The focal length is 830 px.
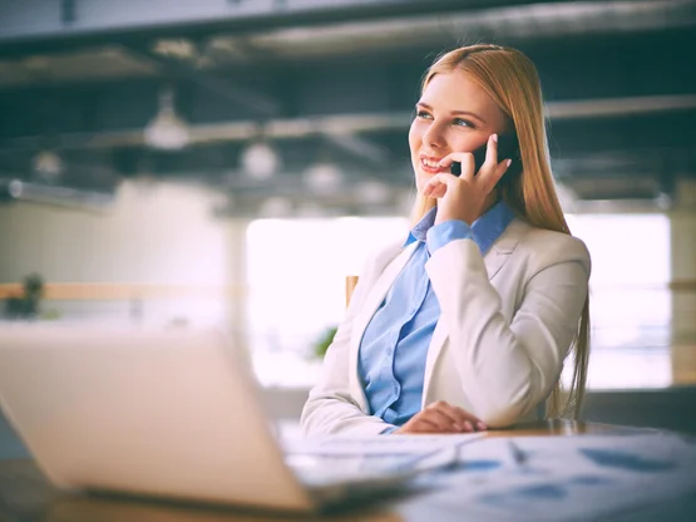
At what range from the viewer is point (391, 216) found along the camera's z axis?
19.4m

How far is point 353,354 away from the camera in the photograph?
1.56 metres

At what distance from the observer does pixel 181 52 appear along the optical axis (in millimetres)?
8376

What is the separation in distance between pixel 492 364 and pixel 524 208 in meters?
0.45

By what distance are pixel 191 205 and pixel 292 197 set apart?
231 centimetres

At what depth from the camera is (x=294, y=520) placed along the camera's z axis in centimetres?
65

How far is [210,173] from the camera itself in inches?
563

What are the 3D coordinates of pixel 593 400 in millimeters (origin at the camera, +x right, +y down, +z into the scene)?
(1660, 944, 5589)

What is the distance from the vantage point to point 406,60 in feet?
26.9

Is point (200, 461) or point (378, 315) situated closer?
point (200, 461)

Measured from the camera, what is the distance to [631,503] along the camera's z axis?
0.69 meters

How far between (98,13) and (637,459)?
499 cm

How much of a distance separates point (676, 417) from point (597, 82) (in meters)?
3.35

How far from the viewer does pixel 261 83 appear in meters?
8.90

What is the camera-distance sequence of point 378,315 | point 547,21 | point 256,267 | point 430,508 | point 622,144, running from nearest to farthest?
1. point 430,508
2. point 378,315
3. point 547,21
4. point 622,144
5. point 256,267

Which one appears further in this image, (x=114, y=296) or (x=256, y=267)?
(x=256, y=267)

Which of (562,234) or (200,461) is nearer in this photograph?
(200,461)

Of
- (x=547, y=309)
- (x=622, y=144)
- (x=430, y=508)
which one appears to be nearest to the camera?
(x=430, y=508)

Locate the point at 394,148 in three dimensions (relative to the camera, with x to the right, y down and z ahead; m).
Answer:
(0.67, -1.62, 12.00)

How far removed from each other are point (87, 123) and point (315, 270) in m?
10.5

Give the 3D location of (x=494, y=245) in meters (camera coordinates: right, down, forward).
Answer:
(0.26, -0.03, 1.49)

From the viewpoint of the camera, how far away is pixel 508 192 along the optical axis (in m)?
1.62

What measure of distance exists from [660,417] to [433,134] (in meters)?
4.86
